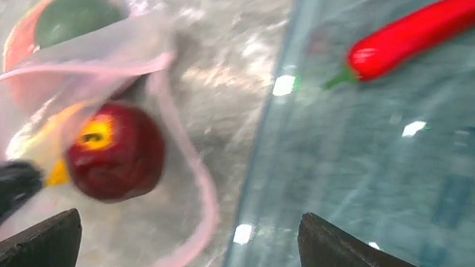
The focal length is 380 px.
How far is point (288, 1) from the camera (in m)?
0.313
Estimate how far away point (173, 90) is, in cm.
36.2
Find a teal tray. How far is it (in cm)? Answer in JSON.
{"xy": [393, 157], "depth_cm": 28.6}
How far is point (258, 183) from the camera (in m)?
0.332
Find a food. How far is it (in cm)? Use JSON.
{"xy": [390, 46], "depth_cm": 25.4}
